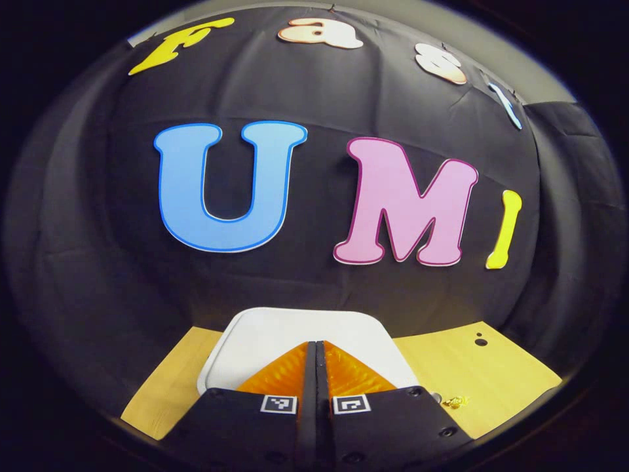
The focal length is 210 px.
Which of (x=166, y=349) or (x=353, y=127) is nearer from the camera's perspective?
(x=353, y=127)

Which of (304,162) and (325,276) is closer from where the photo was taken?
(304,162)

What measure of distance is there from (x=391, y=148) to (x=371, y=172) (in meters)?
0.08

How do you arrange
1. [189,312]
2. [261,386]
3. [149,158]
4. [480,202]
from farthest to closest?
1. [189,312]
2. [480,202]
3. [149,158]
4. [261,386]

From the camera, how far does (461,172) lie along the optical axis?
40.8 centimetres

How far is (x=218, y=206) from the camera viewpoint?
40.3 cm

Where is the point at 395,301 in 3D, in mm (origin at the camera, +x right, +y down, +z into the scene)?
(225, 207, 525)

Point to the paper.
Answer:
[455, 401]

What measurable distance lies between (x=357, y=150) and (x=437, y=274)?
41.9 cm

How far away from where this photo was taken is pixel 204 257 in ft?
1.43

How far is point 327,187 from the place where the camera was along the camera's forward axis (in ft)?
1.38

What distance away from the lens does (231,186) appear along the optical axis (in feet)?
1.29

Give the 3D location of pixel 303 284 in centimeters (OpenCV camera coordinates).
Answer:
(-2.8, 13.2, 49.1)

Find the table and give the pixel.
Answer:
(486, 373)

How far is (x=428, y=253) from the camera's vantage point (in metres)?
0.47

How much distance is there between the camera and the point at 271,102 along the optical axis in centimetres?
35.2

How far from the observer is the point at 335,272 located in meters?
0.48

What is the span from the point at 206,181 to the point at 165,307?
448 mm

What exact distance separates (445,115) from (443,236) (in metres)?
0.37

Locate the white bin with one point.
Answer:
[289,324]
